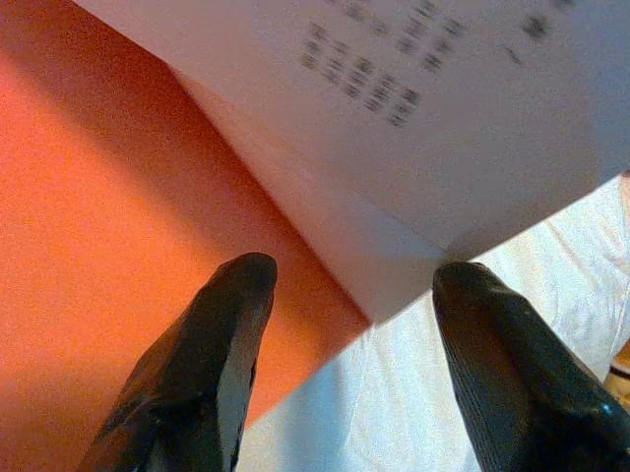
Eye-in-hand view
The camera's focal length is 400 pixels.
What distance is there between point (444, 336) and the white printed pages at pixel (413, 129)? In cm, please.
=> 4.8 centimetres
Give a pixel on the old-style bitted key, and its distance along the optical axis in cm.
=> old-style bitted key not found
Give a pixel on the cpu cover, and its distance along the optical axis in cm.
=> no cpu cover visible
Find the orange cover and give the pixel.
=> (99, 247)
